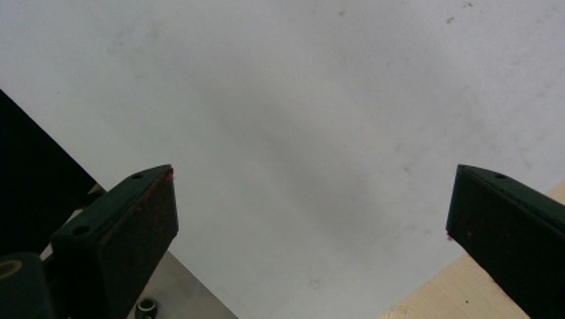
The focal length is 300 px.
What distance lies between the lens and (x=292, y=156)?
0.166 meters

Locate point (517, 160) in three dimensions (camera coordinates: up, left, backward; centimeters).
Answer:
(0.0, -12.7, -15.9)

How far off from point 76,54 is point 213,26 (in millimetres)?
75

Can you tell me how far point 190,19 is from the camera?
152 mm

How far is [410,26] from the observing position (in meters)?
0.147

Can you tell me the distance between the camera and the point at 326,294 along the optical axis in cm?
18.3

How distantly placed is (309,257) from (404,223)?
0.193 ft

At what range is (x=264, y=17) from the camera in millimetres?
150

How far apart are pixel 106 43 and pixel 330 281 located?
18.3 cm

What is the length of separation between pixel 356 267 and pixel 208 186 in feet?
0.329

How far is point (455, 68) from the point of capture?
0.494ft

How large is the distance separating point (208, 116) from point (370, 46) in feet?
0.303

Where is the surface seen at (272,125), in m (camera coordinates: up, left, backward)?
(0.018, 0.005, -0.163)

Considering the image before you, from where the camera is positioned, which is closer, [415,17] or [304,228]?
[415,17]

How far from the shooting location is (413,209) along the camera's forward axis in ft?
0.553

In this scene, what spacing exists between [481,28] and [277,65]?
0.337 ft

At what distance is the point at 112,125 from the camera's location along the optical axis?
0.167 metres

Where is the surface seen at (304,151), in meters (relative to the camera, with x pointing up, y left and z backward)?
(0.004, -0.012, -0.165)

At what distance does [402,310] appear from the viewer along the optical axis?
0.183m
